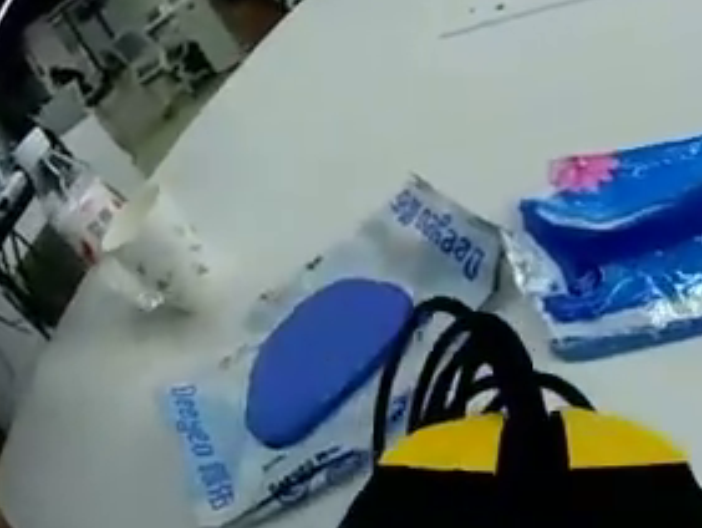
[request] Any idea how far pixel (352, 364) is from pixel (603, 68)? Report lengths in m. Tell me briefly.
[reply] The 3D distance between pixel (352, 364) and pixel (603, 68) comes to 0.24 meters.
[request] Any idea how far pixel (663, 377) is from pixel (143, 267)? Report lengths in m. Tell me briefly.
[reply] The 3D distance between pixel (663, 377) and pixel (143, 267) comes to 0.32 meters.
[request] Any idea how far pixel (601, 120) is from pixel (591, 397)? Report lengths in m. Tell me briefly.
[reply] The 3D distance between pixel (601, 120) and pixel (591, 397) comes to 0.17 meters.
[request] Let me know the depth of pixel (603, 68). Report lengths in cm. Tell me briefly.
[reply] In camera coordinates, pixel (603, 68) has a depth of 30 centimeters.
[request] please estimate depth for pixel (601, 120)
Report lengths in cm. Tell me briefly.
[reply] From the lens, pixel (601, 120) is about 27 centimeters away.
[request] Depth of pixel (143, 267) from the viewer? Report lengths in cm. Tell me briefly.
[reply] The range from the camera to pixel (143, 267) is 36 centimeters.
